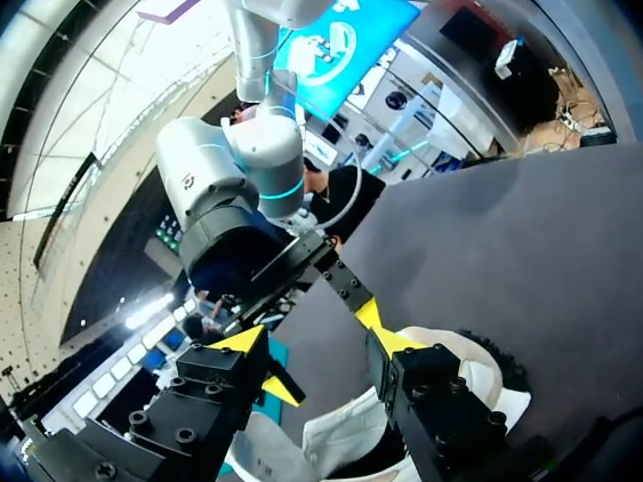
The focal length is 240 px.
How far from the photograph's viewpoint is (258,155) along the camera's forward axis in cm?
29.2

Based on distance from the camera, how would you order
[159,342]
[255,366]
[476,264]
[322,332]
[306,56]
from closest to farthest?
[255,366] < [476,264] < [322,332] < [306,56] < [159,342]

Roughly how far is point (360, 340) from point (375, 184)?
112.2 centimetres

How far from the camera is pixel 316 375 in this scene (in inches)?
16.66

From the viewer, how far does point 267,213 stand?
0.375 meters

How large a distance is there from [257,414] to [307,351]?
1.425 feet

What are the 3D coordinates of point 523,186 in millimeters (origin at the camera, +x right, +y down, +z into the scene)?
(281, -73, 242)

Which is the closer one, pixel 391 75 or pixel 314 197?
pixel 314 197

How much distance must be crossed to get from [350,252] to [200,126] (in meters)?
0.628

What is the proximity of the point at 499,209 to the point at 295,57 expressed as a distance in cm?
150.4

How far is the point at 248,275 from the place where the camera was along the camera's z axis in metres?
0.196

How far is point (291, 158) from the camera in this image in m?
0.313

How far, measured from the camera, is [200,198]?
21.2 cm

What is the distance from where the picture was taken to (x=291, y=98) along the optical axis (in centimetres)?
54.7

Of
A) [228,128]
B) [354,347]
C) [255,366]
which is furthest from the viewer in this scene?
[354,347]

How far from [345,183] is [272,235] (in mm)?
1252

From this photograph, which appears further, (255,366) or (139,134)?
(139,134)

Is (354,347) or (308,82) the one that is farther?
(308,82)

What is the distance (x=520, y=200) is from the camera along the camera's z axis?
0.238 metres

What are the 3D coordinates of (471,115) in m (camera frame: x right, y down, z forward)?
(1.125, -0.928, 1.376)

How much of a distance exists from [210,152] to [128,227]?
6.732 meters

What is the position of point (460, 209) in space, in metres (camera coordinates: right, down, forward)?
(0.242, -0.053, 0.367)

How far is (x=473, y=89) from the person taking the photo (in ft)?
3.854
